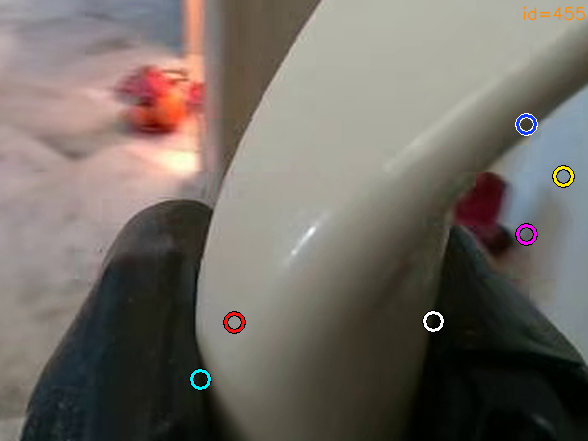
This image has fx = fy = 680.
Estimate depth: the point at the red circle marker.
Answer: about 0.056 m
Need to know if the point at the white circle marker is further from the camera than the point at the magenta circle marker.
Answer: no
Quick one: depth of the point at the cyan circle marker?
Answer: about 0.058 m
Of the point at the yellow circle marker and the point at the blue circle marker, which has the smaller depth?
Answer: the point at the blue circle marker
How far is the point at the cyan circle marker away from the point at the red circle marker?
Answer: about 0.006 m
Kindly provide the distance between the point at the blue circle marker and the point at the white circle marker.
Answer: about 0.020 m
